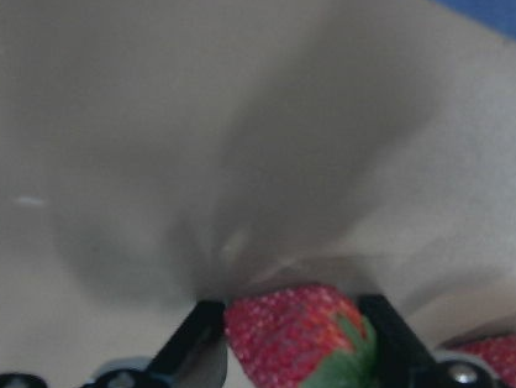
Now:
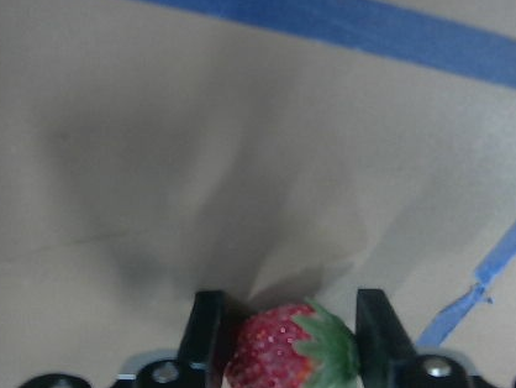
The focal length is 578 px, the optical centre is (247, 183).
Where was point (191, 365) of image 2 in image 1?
on the gripper
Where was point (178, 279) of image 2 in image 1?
[426, 301]
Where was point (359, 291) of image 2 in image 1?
on the gripper
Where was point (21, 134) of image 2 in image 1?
[395, 161]
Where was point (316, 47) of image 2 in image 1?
out of view
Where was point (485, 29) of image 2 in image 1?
out of view
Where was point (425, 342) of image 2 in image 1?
out of view
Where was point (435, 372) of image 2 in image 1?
on the gripper
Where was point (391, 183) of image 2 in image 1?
out of view
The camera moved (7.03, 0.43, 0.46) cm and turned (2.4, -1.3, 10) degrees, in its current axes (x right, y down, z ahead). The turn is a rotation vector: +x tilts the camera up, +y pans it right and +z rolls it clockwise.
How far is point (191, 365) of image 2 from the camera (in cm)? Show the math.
In image 1: it moves with the camera, so can't triangulate
Depth by eye ≈ 11.4 cm
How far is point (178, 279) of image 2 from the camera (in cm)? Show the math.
In image 1: (426, 301)
Lens distortion: small
Without the rotation = (426, 301) rotated by (-2.4, 1.3, -10) degrees = (462, 293)
Shift in x = 462 − 178 = 284 px
Pixels from centre = 462 − 247 = 215 px
Depth = (focal length × move right − pixels from centre × move ahead) / shift = (578 × 7.03 − 215 × 0.46) / 284 = (4063.34 − 98.9) / 284 = 3964.44 / 284 = 14.0 cm
